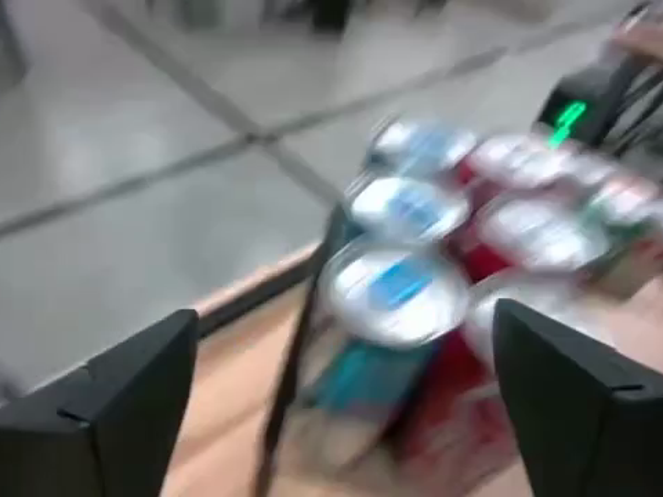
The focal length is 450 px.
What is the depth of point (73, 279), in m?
1.577
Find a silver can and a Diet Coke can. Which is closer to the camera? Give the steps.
Silver can: at (408, 209), depth: about 20.3 cm
Diet Coke can: at (417, 147), depth: about 24.4 cm
Depths: 20.3 < 24.4
Closer: silver can
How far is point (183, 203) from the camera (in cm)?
189.8
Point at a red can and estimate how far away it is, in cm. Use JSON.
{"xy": [513, 164], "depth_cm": 25.9}
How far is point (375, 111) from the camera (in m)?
2.565
